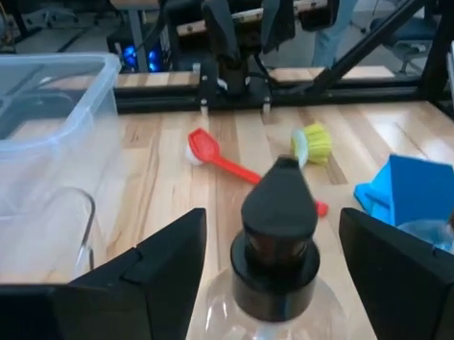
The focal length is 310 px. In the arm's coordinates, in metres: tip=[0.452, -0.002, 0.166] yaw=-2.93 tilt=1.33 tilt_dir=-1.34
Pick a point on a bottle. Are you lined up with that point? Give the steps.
Bottle: at (267, 302)
Where the gripper would land if lowered vertically: (275, 224)
Gap right in the image ≈ -0.004 m
Gap up in the image ≈ -0.027 m
Image right, in the arm's axes = (cos(yaw), sin(yaw)) = (cos(-2.93), sin(-2.93)) = (-0.978, -0.210)
Image up, in the arm's axes = (-sin(yaw), cos(yaw)) = (0.210, -0.978)
Move = gap right × image right + gap up × image up = -0.004 × (-0.978, -0.210) + (-0.027) × (0.210, -0.978) = (-0.002, 0.027) m
Target = tip + move = (0.452, -0.002) + (-0.002, 0.027) = (0.450, 0.025) m
Length of the move = √((-0.002)² + 0.027²) = 0.027 m
Lined up (within 0.02 m)? 0.027 ≥ 0.02, so no
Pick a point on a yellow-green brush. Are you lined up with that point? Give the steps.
Yellow-green brush: at (312, 142)
Where the gripper would land if lowered vertically: (275, 224)
Gap right in the image ≈ 0.068 m
Gap up in the image ≈ 0.283 m
Image right, in the arm's axes = (cos(yaw), sin(yaw)) = (cos(-2.93), sin(-2.93)) = (-0.978, -0.210)
Image up, in the arm's axes = (-sin(yaw), cos(yaw)) = (0.210, -0.978)
Move = gap right × image right + gap up × image up = 0.068 × (-0.978, -0.210) + 0.283 × (0.210, -0.978) = (-0.007, -0.291) m
Target = tip + move = (0.452, -0.002) + (-0.007, -0.291) = (0.445, -0.293) m
Length of the move = √((-0.007)² + (-0.291)²) = 0.291 m
Lined up (within 0.02 m)? 0.291 ≥ 0.02, so no
